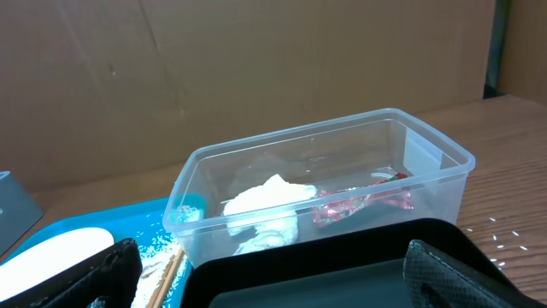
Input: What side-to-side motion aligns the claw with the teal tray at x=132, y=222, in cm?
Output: 23.1 to the left
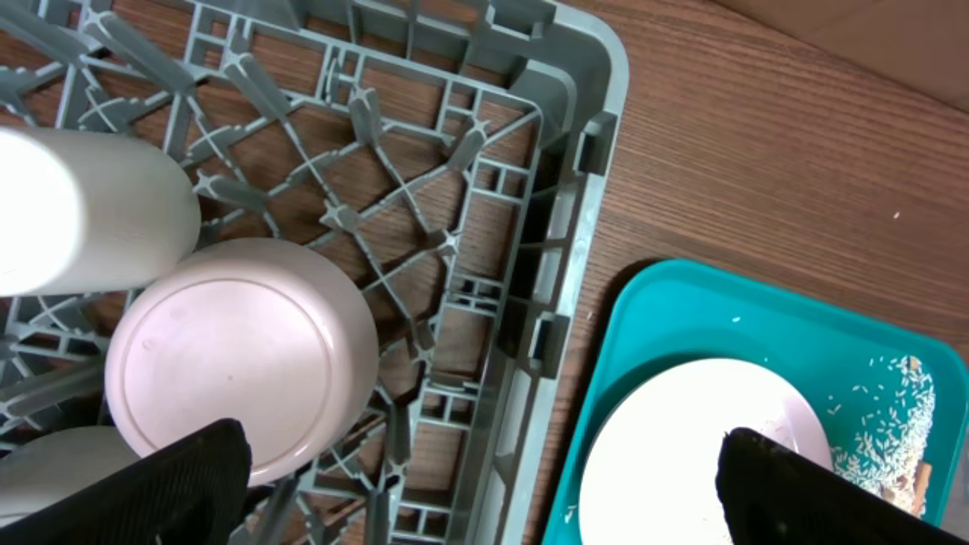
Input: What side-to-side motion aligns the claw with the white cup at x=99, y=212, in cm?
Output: 13.8 to the left
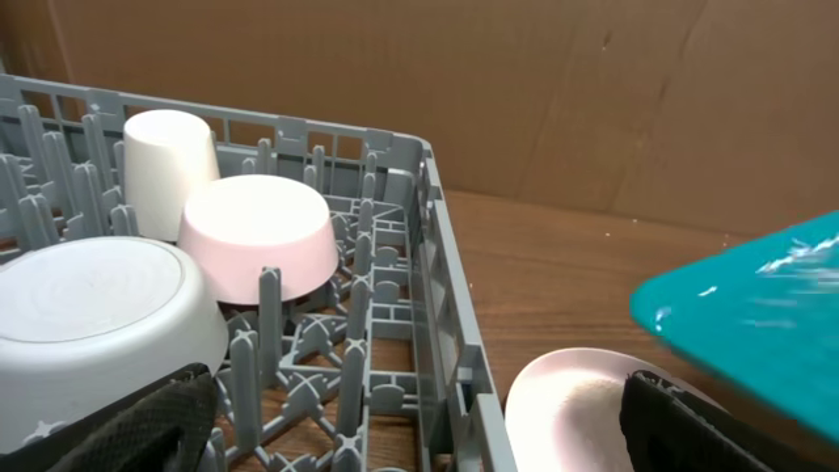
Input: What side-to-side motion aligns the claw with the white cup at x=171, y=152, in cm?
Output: 17.8 to the left
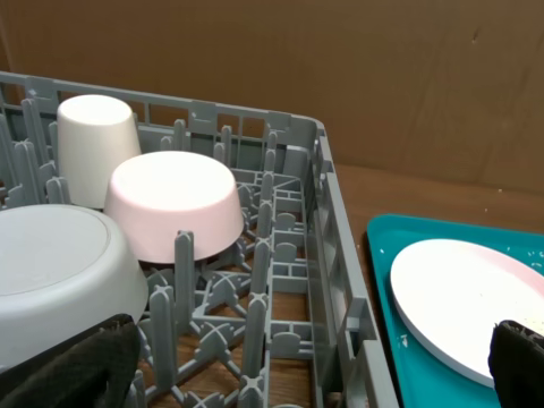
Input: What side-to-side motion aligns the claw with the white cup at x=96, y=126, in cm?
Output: 18.0 to the left
